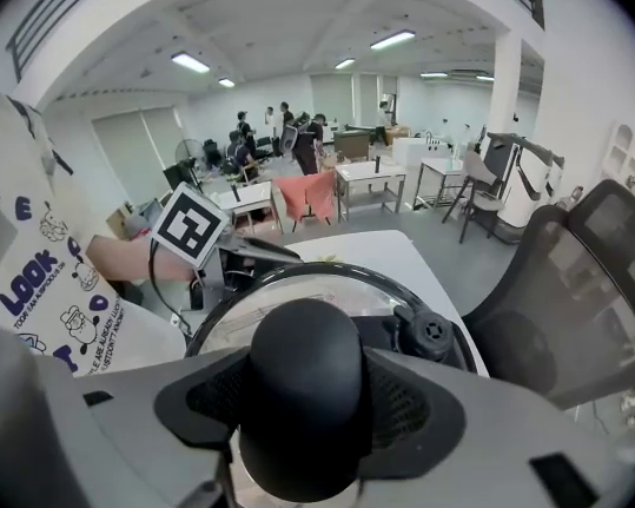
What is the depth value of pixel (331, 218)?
Pixel (331, 218) sits about 2.227 metres away.

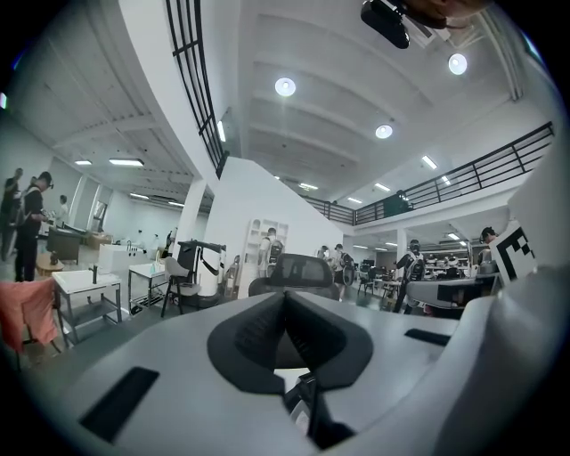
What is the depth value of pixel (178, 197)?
Pixel (178, 197) sits about 4.813 metres away.

